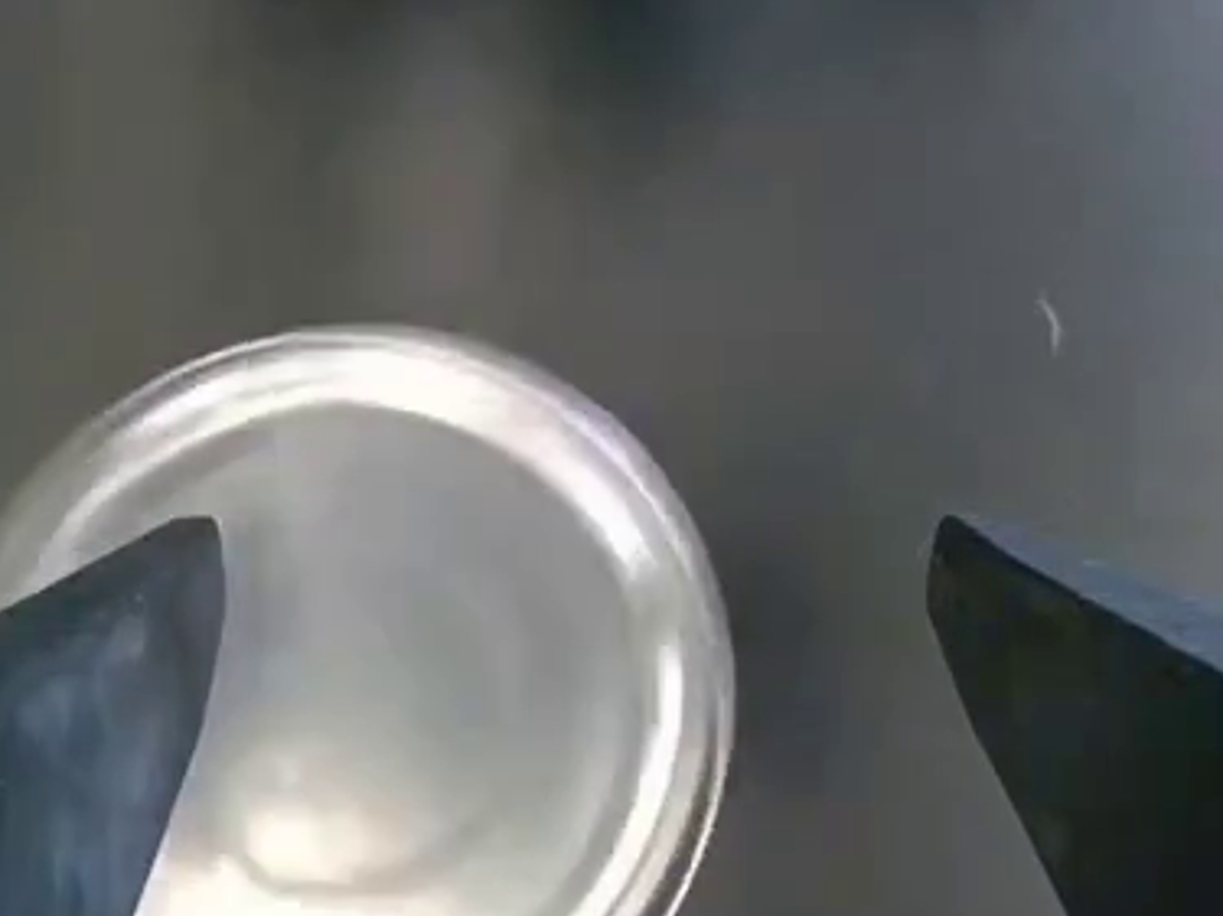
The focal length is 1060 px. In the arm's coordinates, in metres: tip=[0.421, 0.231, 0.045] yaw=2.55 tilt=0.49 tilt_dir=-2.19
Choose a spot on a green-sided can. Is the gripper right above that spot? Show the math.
Green-sided can: at (357, 656)
Where the gripper would land: (574, 565)
Error right in the picture ≈ -0.029 m
Error up in the picture ≈ -0.012 m
Picture right, in the arm's axes = (cos(yaw), sin(yaw)) = (cos(2.55), sin(2.55)) = (-0.830, 0.558)
Picture up, in the arm's axes = (-sin(yaw), cos(yaw)) = (-0.558, -0.830)
Move = error right · picture right + error up · picture up = -0.029 · (-0.830, 0.558) + (-0.012) · (-0.558, -0.830) = (0.031, -0.006) m
New position = tip + move = (0.421, 0.231) + (0.031, -0.006) = (0.452, 0.225) m
Length of the move = √(0.031² + (-0.006)²) = 0.032 m
Lined up (within 0.02 m)? 0.032 ≥ 0.02, so no
